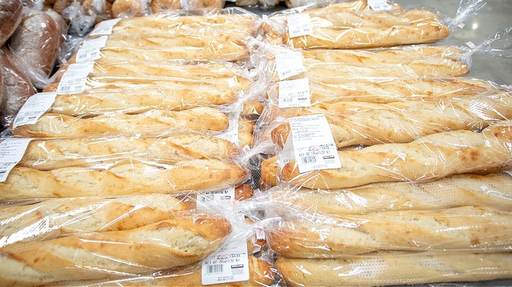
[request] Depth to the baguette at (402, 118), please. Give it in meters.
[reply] 0.752 m
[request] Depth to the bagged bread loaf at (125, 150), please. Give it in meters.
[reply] 0.755 m
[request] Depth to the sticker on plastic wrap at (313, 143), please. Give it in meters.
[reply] 0.697 m
